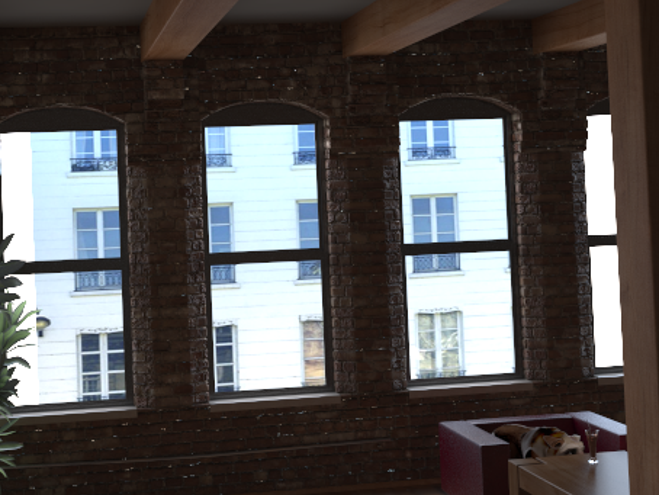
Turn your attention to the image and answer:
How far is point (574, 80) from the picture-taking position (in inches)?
374

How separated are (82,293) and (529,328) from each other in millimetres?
3331

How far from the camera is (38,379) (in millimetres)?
9130

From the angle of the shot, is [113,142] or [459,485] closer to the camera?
[459,485]

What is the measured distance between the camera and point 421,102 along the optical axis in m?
9.46

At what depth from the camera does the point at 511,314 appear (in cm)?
988

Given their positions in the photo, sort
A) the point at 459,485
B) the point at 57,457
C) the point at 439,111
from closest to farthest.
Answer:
the point at 459,485 → the point at 57,457 → the point at 439,111

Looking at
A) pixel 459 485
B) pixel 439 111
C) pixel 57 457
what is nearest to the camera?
pixel 459 485

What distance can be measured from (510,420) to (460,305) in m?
1.31

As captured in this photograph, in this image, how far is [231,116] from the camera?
9354 mm

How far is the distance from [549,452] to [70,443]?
3289mm

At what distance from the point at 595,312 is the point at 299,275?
2332 mm

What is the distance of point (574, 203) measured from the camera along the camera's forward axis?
978 cm

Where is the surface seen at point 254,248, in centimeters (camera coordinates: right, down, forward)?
(-55, 1, 946)

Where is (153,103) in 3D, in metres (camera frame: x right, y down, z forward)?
(-1.23, -1.00, 8.90)

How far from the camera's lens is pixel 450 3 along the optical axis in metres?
6.81

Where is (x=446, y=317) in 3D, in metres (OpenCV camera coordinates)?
(0.87, 0.52, 9.77)

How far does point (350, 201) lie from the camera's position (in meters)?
9.40

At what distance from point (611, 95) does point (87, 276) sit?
5130 millimetres

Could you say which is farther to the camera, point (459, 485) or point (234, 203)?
point (234, 203)

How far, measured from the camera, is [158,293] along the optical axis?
30.0 feet

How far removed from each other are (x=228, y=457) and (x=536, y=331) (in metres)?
2.48
